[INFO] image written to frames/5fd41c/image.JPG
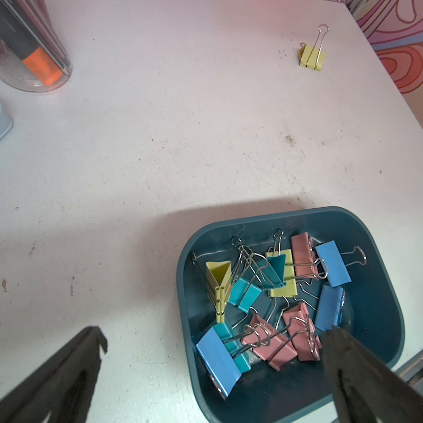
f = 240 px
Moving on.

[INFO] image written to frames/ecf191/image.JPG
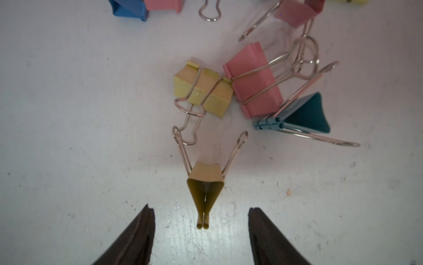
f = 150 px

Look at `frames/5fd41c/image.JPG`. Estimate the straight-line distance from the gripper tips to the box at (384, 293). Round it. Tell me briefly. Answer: Roughly 28 centimeters.
